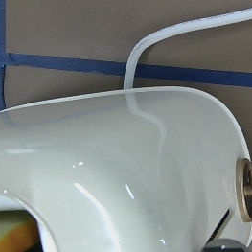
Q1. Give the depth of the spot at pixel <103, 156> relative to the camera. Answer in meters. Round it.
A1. The depth is 0.18 meters.

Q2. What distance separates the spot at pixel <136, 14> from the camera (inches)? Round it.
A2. 13 inches, roughly.

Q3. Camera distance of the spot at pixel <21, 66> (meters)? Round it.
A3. Approximately 0.38 meters.

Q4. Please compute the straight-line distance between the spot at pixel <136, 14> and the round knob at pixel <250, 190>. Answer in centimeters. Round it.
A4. roughly 15 centimeters

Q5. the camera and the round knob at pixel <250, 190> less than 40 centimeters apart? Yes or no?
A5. Yes

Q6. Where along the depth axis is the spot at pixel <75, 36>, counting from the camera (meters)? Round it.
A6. The camera is 0.35 meters from the spot at pixel <75, 36>.

